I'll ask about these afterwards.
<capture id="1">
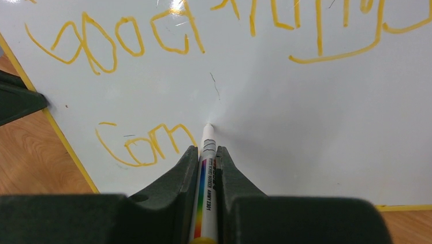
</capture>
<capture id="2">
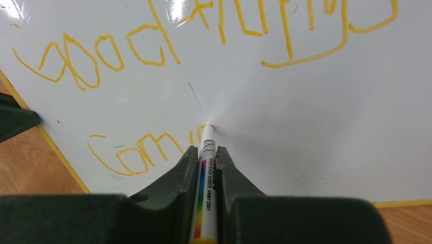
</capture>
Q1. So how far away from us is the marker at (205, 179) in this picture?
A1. 4.3 inches

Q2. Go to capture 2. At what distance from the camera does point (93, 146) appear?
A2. 9.2 inches

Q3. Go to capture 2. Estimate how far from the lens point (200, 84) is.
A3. 7.2 inches

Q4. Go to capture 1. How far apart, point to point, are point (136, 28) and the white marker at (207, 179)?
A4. 4.7 inches

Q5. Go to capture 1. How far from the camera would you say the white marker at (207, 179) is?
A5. 4.3 inches

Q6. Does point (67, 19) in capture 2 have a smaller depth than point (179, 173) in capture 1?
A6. no

